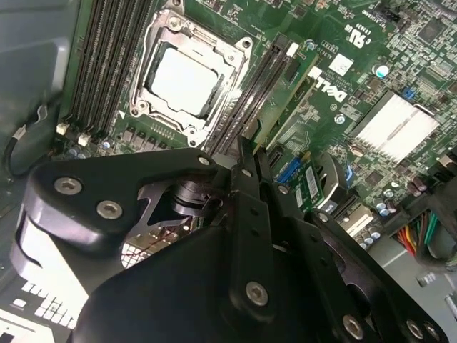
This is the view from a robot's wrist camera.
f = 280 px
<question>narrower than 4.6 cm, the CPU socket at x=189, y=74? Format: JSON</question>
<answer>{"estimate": false}</answer>
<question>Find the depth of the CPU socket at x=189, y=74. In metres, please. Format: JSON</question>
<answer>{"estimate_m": 0.214}</answer>
